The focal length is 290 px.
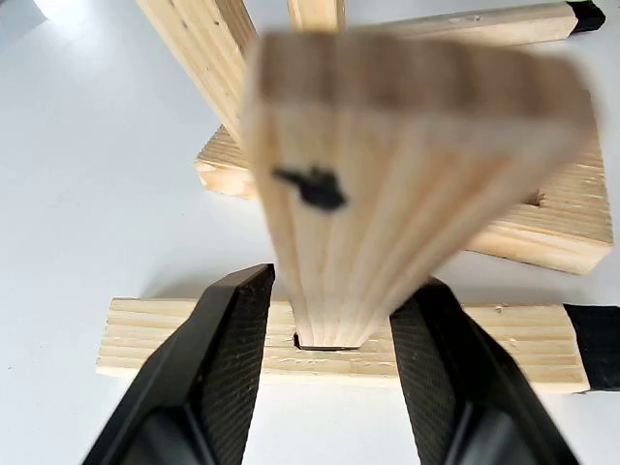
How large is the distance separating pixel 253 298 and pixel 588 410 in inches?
5.74

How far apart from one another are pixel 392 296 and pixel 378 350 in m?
0.057

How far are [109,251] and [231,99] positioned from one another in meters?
0.126

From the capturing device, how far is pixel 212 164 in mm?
183

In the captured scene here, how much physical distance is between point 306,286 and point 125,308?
0.126m

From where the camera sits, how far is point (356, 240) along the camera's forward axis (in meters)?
0.049

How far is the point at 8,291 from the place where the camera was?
0.177 meters

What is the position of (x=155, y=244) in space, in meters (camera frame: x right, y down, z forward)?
(-0.104, -0.005, 0.186)

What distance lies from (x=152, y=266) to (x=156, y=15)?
12.5 centimetres

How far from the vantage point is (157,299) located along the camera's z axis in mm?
146

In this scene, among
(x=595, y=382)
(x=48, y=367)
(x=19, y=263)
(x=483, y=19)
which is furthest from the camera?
(x=483, y=19)

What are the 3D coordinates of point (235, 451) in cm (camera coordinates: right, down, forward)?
(-1.9, 4.5, 6.7)

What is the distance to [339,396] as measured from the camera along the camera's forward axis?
126 millimetres

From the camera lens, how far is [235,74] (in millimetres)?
127

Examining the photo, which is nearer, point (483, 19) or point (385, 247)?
point (385, 247)

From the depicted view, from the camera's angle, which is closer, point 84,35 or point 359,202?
point 359,202

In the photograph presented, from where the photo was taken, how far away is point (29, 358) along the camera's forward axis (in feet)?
0.505

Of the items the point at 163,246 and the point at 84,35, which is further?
the point at 84,35

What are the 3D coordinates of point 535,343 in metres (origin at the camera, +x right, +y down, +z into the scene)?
(0.092, 0.039, 0.126)

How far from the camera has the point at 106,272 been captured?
0.584 ft

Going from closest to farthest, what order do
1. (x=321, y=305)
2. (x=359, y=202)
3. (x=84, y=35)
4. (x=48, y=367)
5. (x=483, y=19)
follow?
(x=359, y=202) < (x=321, y=305) < (x=48, y=367) < (x=483, y=19) < (x=84, y=35)

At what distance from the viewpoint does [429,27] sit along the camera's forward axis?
0.248 meters
